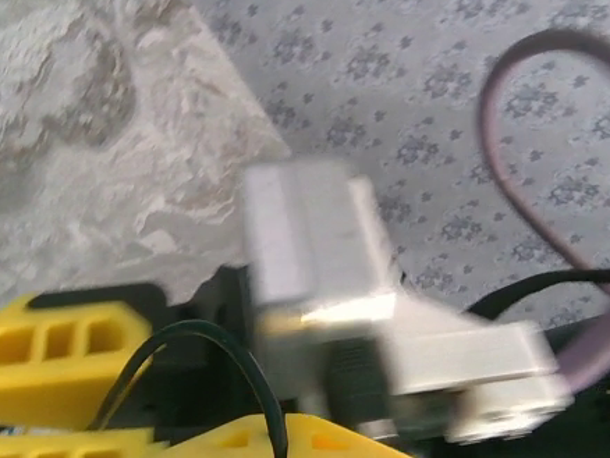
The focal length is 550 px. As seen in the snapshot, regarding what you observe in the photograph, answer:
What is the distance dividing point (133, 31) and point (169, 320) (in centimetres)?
38.2

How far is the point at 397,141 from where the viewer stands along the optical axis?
64.3cm

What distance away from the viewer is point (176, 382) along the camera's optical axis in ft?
0.467

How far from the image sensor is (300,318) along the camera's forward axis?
93 mm

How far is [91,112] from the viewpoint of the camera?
39.7 cm

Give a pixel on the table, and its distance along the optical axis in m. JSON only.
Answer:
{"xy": [28, 116], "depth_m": 0.353}

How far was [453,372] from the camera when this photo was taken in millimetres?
94

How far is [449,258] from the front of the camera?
2.326 feet

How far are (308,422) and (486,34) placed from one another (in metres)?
0.547

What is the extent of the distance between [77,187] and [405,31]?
1.234 ft

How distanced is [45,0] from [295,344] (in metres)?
0.400

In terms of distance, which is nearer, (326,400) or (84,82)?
(326,400)

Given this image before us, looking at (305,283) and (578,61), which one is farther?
(578,61)

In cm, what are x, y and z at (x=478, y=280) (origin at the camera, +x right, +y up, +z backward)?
(22.1, -6.6, -71.3)

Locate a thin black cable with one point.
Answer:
(265, 401)

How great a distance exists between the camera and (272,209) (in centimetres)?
10.3

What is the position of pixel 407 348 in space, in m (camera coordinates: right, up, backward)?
(0.018, -0.021, -0.095)

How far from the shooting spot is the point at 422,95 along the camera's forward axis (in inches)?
23.85

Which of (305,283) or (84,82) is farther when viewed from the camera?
(84,82)
